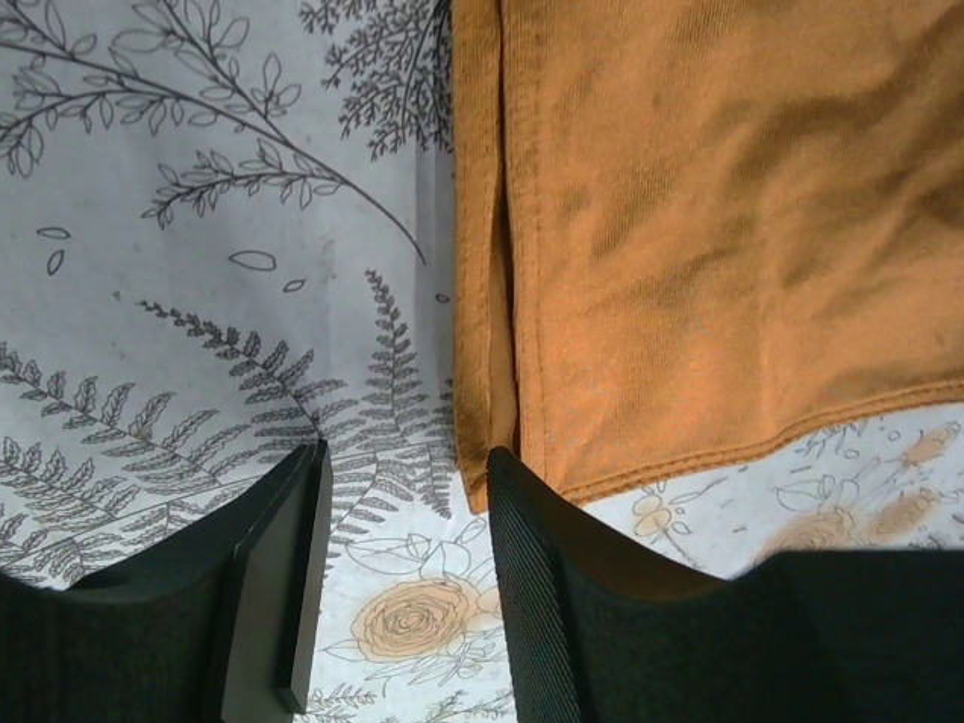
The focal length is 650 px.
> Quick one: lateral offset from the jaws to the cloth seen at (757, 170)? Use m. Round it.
right: 0.07
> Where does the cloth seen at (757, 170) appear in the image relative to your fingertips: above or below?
above
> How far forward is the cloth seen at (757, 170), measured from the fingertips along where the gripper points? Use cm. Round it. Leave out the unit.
4
